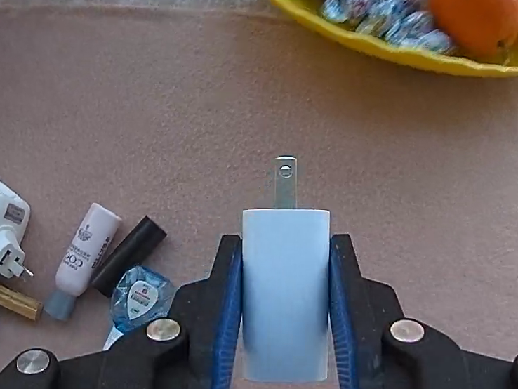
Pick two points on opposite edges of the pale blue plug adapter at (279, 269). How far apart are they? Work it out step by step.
Actual size ≈ 2.0 cm
Endpoints: (243, 269), (328, 269)
Size in pixels = 328 - 243 = 85 px
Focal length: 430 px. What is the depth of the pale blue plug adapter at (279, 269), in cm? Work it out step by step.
Depth = focal length * actual size / size in pixels = 430 * 2.0 / 85 = 10.1 cm
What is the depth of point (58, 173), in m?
0.26
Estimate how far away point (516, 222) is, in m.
0.25
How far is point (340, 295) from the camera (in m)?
0.09
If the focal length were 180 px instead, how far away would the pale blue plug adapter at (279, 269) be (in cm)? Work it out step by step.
Depth = focal length * actual size / size in pixels = 180 * 2.0 / 85 = 4.2 cm
